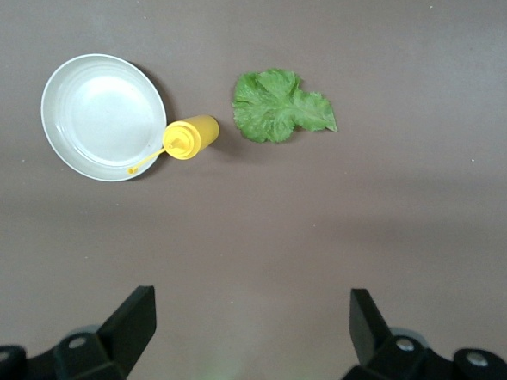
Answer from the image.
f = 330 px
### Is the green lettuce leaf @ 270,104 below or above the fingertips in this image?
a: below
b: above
b

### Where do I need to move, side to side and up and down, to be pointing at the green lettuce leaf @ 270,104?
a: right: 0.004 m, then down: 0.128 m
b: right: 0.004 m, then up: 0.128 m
b

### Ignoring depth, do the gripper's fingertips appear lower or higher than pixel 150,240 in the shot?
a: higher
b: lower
b

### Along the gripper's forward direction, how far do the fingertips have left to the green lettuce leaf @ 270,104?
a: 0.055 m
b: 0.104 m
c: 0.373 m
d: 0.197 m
c

